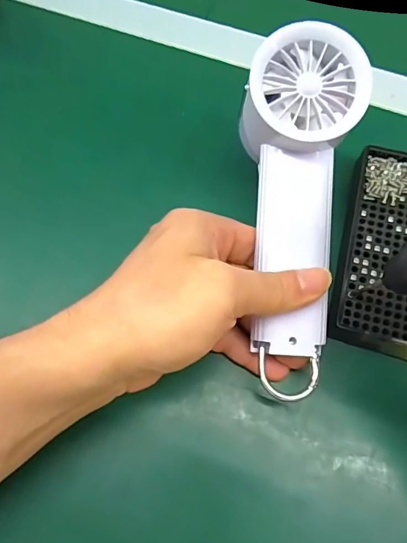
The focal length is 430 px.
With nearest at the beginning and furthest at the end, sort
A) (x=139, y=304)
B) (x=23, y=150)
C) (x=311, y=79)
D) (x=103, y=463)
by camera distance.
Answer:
(x=139, y=304) < (x=311, y=79) < (x=103, y=463) < (x=23, y=150)

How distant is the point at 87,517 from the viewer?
0.780 feet

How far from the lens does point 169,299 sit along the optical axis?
0.183 meters

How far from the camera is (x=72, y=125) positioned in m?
0.331

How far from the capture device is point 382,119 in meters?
0.349

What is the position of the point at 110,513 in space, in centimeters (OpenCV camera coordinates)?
(-5.2, 13.6, 23.9)

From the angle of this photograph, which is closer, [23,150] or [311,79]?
[311,79]

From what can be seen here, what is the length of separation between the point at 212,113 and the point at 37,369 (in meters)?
0.248

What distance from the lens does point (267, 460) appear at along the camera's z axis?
246mm

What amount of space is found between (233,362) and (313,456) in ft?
0.230

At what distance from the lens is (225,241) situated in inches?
8.94

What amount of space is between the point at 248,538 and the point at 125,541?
68 millimetres

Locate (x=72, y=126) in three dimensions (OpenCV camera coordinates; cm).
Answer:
(-10.2, -11.3, 33.1)

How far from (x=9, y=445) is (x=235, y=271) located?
0.131m

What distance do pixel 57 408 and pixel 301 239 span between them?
15.0cm

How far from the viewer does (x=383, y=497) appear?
0.238 meters

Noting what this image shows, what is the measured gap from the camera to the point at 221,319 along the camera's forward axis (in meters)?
0.185

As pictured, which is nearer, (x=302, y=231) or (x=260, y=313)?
(x=260, y=313)

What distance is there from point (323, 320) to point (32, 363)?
0.486 ft

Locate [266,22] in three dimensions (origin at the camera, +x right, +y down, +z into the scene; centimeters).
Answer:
(17.3, -68.4, 117.3)

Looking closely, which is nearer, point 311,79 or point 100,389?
point 100,389

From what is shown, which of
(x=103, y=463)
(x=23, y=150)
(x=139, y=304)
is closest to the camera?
(x=139, y=304)

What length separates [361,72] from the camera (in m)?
0.221
